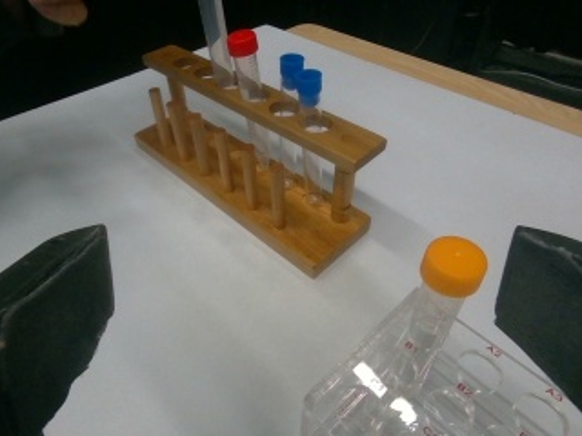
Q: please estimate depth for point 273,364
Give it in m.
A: Approx. 0.239 m.
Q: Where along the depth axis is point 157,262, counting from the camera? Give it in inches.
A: Approx. 11.5 in.
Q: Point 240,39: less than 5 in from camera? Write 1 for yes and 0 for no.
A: 0
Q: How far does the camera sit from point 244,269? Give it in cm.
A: Approx. 28.9 cm.
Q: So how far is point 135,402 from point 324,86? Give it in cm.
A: Approx. 40.1 cm.
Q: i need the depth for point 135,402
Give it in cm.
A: Approx. 22.0 cm.
